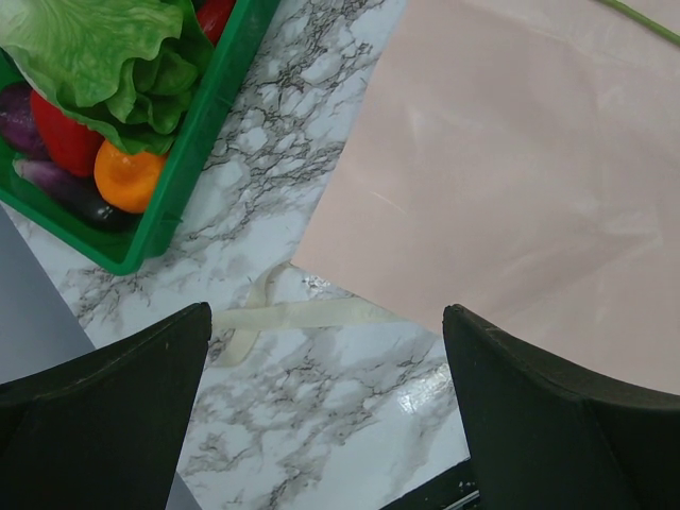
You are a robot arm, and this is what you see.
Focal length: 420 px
Of the point at (645, 43) and the point at (53, 469), which has the smaller depth?
a. the point at (53, 469)
b. the point at (645, 43)
a.
Find the real distance, not the image one, between the point at (562, 114) and the point at (556, 236).
a. 0.156 meters
b. 0.100 meters
c. 0.064 meters
b.
What is the distance between the point at (606, 164) and the point at (32, 486), measured point to point?
a. 0.170 meters
b. 0.258 meters
c. 0.392 meters
c.
Guess how far the point at (556, 236) is from the lens.
a. 0.182 meters
b. 0.656 meters
c. 0.346 meters
c.
Does the camera see the point at (90, 328) at a greater distance than the point at (606, 164)?
a. No
b. Yes
b.
Compare the depth of the point at (32, 486) and the point at (562, 114); which is closer to the camera?
a. the point at (32, 486)
b. the point at (562, 114)
a.
How far is the point at (53, 469) from the point at (90, 328)?
a. 0.290 meters
b. 0.461 meters
c. 0.183 meters
b.
